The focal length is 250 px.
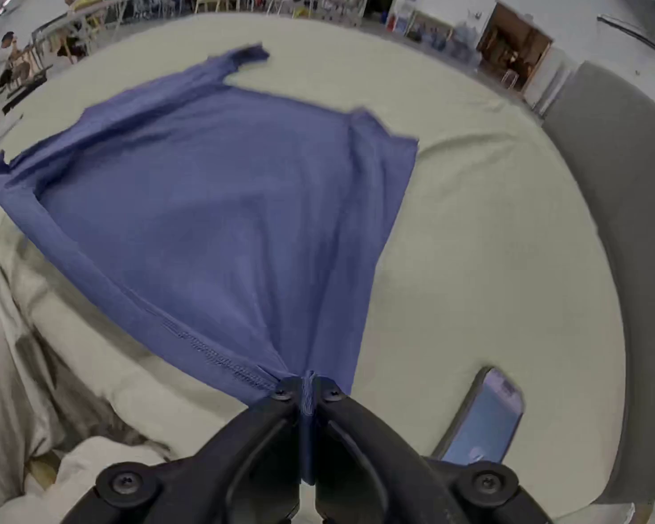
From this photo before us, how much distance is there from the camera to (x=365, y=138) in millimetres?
313

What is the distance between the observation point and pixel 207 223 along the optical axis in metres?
0.179

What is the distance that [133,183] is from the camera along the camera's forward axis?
0.722 feet

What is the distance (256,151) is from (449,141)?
344mm

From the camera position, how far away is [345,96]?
0.403 m

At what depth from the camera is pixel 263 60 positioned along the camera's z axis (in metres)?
0.450

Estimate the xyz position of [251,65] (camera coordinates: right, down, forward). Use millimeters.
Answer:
(-154, -431, 426)

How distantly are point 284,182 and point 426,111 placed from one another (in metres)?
0.396

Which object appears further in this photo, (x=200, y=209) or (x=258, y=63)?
(x=258, y=63)

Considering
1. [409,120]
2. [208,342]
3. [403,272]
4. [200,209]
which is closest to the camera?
[208,342]

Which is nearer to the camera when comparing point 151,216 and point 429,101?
point 151,216

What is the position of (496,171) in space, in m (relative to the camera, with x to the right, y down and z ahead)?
(0.326, -0.173, 0.399)

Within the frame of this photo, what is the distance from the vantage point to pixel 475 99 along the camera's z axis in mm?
649

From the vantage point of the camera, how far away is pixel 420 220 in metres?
0.279

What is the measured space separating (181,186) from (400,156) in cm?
26.9

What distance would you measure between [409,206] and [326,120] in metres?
0.177

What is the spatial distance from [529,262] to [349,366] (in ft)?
1.038

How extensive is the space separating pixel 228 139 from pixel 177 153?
0.217 ft

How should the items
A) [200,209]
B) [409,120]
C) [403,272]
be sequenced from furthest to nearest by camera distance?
[409,120], [403,272], [200,209]

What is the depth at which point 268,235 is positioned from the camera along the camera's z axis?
0.718ft

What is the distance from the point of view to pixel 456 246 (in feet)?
0.905

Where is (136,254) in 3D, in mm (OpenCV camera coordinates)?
(-170, -8, 183)
